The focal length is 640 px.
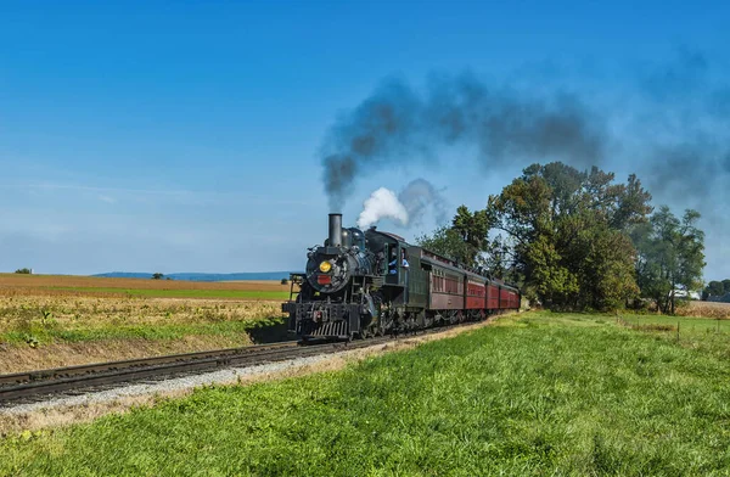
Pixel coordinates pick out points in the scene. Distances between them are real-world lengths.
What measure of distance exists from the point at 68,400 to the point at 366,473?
23.3 feet

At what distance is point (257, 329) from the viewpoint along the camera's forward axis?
1197 inches

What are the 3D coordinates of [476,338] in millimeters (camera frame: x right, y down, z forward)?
(4396, 3964, 25344)

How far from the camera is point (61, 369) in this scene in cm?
1540

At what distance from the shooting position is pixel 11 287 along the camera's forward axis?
4922 cm

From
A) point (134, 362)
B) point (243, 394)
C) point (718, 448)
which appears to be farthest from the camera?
point (134, 362)

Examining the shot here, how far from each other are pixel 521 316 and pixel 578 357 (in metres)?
38.4

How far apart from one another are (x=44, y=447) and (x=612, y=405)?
9872 millimetres

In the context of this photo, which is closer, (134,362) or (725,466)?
(725,466)

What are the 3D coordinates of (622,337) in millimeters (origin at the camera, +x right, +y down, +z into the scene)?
(12656, 4877, 31562)

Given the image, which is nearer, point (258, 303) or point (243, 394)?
point (243, 394)

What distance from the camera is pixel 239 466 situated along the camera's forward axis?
7656 millimetres

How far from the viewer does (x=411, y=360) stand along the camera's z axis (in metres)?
16.8

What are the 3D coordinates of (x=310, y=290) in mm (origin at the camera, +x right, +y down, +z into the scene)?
(-2212, 2113, 26219)

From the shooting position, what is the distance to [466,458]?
27.0ft

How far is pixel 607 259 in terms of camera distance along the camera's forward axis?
242 ft

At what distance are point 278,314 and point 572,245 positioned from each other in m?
47.4

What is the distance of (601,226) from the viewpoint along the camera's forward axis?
76375mm

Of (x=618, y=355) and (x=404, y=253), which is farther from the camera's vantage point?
(x=404, y=253)

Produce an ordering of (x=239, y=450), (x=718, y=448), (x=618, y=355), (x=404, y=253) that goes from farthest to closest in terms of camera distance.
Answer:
1. (x=404, y=253)
2. (x=618, y=355)
3. (x=718, y=448)
4. (x=239, y=450)

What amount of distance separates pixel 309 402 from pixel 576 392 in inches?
230

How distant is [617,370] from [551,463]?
10435 mm

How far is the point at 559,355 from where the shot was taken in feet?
67.4
